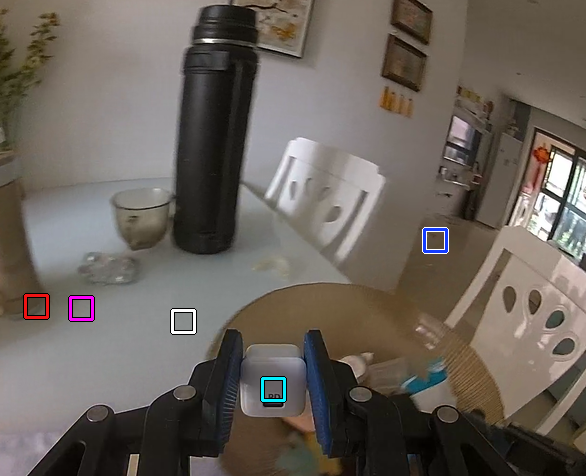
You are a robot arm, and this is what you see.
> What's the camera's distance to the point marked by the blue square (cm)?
331 cm
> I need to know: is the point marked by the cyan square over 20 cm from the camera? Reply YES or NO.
NO
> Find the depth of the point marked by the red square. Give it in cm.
25 cm
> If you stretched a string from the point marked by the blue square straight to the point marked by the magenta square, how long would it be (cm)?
364 cm
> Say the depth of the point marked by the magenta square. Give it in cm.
29 cm
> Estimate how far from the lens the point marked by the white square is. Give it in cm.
32 cm
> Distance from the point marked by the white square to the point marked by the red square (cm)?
21 cm
